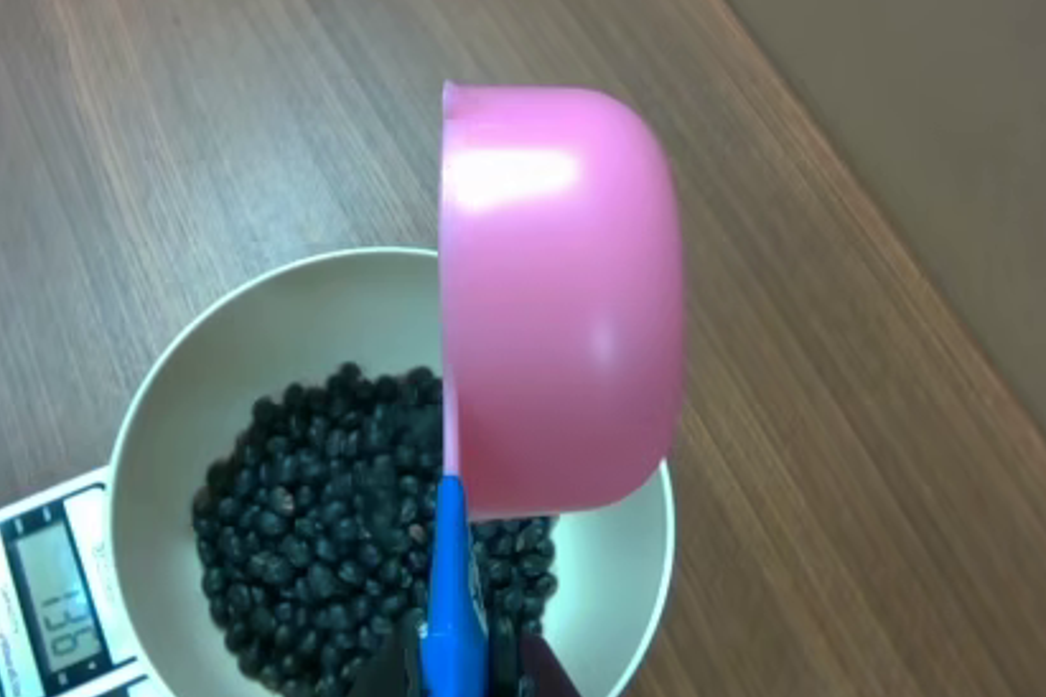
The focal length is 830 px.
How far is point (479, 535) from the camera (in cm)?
29.5
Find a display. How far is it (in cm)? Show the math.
Location: (47, 550)
Edges: (40, 530), (76, 660)
Span in pixels = √((76 - 40)² + (660 - 530)²) = 135 px
True span ≈ 4.9 cm
Depth = focal length · true span / span in pixels = 830 · 4.9 / 135 = 30.1 cm
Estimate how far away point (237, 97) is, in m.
0.423
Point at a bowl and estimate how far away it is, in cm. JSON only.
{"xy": [339, 309], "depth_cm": 29.1}
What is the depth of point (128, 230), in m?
0.382
